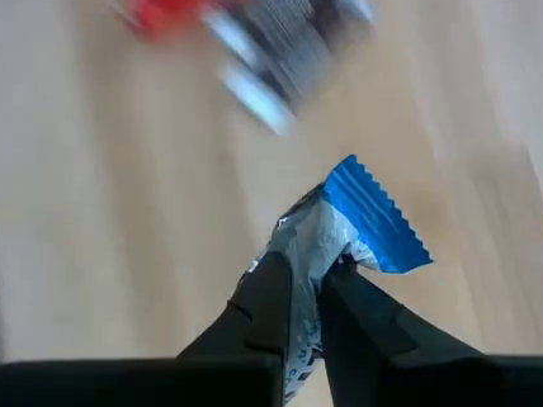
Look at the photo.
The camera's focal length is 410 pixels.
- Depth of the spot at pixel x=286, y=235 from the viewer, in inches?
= 3.7
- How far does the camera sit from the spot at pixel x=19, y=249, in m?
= 0.205
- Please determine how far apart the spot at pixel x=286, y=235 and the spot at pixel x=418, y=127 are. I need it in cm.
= 12.4
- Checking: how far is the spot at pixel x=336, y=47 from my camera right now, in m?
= 0.197
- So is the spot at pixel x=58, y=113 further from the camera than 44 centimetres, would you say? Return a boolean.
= false
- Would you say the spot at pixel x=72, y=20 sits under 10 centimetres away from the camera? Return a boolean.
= false
